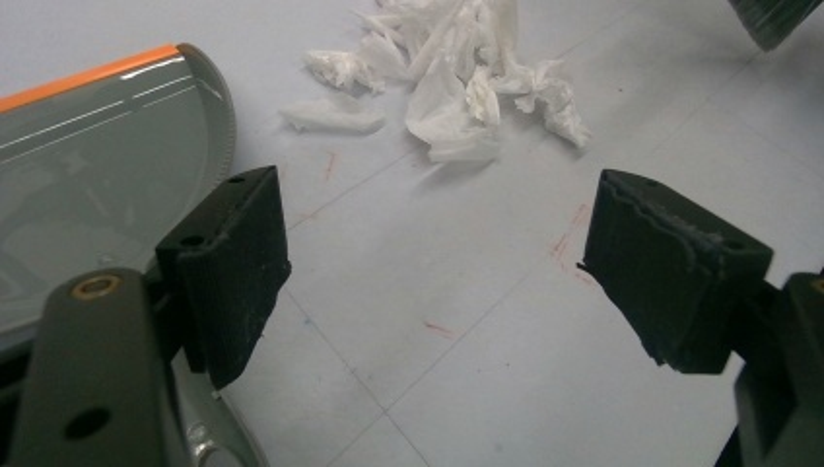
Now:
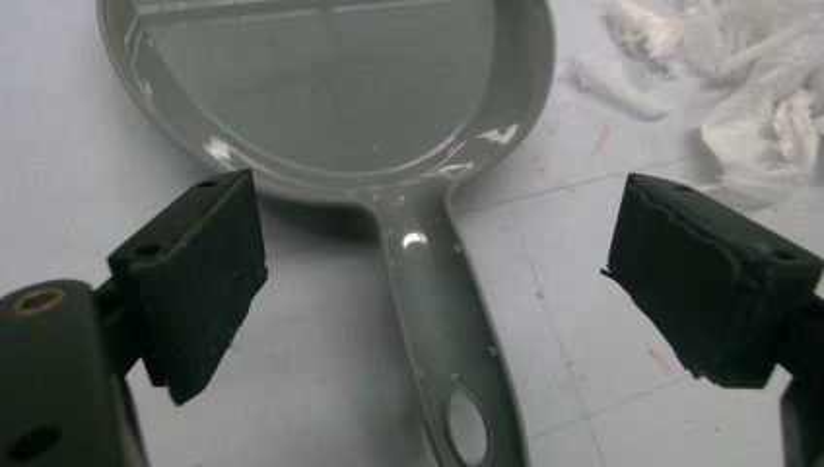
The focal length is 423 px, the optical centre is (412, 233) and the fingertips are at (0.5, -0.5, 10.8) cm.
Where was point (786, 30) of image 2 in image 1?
[436, 29]
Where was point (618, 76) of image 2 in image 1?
[326, 109]
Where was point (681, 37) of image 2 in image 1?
[359, 62]
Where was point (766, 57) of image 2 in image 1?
[432, 53]
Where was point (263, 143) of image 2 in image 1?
out of view
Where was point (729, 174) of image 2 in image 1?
[432, 150]
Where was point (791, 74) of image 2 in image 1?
[460, 58]
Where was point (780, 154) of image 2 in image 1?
[476, 119]
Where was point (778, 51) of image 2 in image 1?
[438, 46]
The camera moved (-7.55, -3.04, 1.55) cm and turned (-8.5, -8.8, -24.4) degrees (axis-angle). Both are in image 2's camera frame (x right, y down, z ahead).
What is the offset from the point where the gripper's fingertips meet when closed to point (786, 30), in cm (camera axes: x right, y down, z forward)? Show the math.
Same point in image 1: (436, 29)
Lens distortion: small
With the camera's turn undone = (436, 29) rotated by (8.5, 8.8, 24.4) degrees = (613, -16)
Disparity in x = 613 - 786 = -173 px
Pixels from centre = 613 - 412 = 201 px
Depth = (focal length · move right - pixels from centre · move ahead) / disparity = (423 · (-7.55) - 201 · 1.55) / (-173) = (-3193.65 - 311.55) / (-173) = -3505.2 / (-173) = 20.3 cm
Right of the camera ≈ 18.1 cm
Down from the camera ≈ -9.8 cm
Offset = (right, down, depth) - fingertips = (18.1, -9.8, 20.3) - (0.5, -0.5, 10.8) = (17.6, -9.3, 9.5) cm
Between the fingers? no
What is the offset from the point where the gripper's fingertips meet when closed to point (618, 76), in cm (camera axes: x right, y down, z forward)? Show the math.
Same point in image 1: (326, 109)
Lens distortion: small
With the camera's turn undone = (326, 109) rotated by (8.5, 8.8, 24.4) degrees = (462, 28)
Disparity in x = 462 - 618 = -156 px
Pixels from centre = 462 - 412 = 50 px
Depth = (focal length · move right - pixels from centre · move ahead) / disparity = (423 · (-7.55) - 50 · 1.55) / (-156) = (-3193.65 - 77.5) / (-156) = -3271.15 / (-156) = 21.0 cm
Right of the camera ≈ 10.4 cm
Down from the camera ≈ -7.9 cm
Offset = (right, down, depth) - fingertips = (10.4, -7.9, 21.0) - (0.5, -0.5, 10.8) = (9.9, -7.4, 10.2) cm
Between the fingers? no
